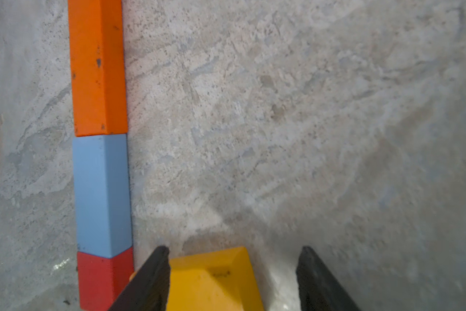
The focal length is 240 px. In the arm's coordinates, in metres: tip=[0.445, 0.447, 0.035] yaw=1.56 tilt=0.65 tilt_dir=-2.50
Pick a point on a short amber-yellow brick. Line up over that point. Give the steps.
Short amber-yellow brick: at (211, 296)
Spot straight below the gripper: (244, 252)
Gap right in the image ≈ -0.012 m
Gap up in the image ≈ -0.015 m
Image right, in the arm's axes = (cos(yaw), sin(yaw)) = (cos(1.56), sin(1.56)) = (0.011, 1.000)
Image up, in the arm's axes = (-sin(yaw), cos(yaw)) = (-1.000, 0.011)
Move = gap right · image right + gap up · image up = -0.012 · (0.011, 1.000) + (-0.015) · (-1.000, 0.011) = (0.015, -0.012) m
New position = tip + move = (0.445, 0.447) + (0.015, -0.012) = (0.460, 0.435) m
Distance to move = √(0.015² + (-0.012)²) = 0.019 m
Lined up before the move (within 0.02 m)? 0.019 < 0.02, so yes
